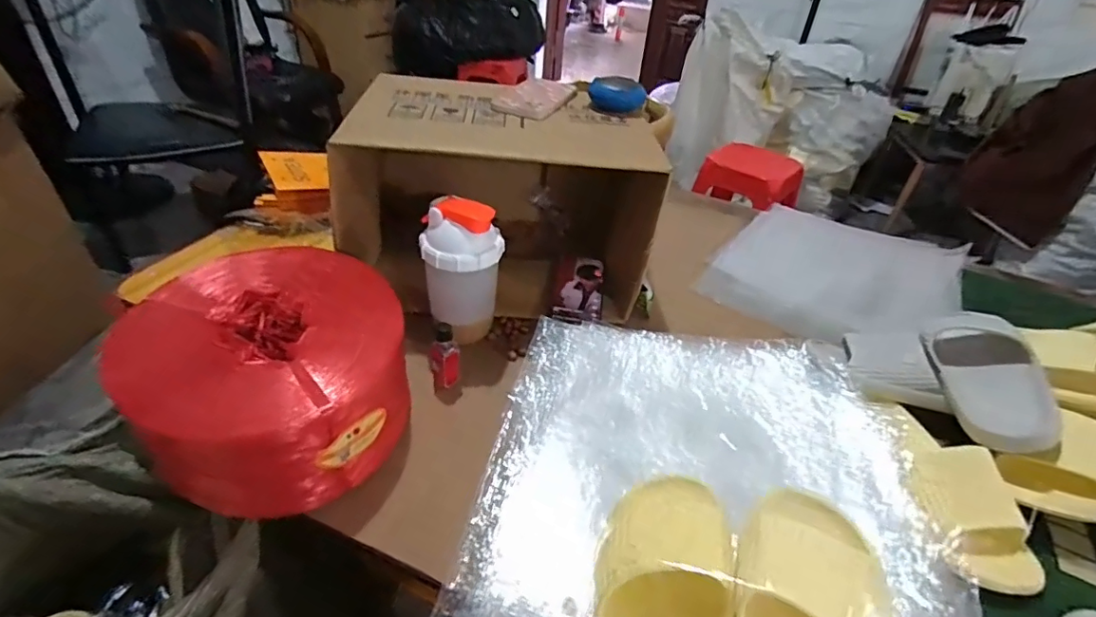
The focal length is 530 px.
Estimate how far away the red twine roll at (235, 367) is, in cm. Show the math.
Edges: (101, 380), (408, 380)
Real size: about 31.6 cm
Size in pixels = 408 - 101 = 307 px
Distance = focal length * real size / size in pixels = 530 * 31.6 / 307 = 54.6 cm
